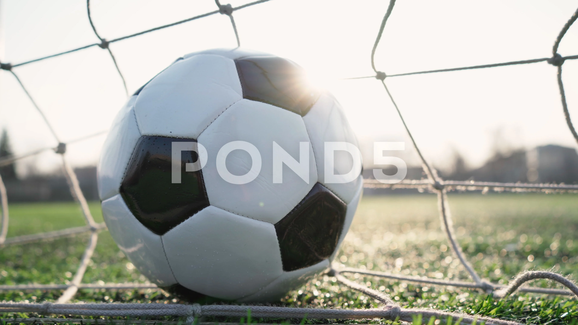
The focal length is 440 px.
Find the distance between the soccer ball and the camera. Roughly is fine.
Around 35 cm.
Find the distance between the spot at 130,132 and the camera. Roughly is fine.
Around 38 cm.
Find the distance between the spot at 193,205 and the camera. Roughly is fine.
Around 35 cm.
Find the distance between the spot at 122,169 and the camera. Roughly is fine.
Around 38 cm.
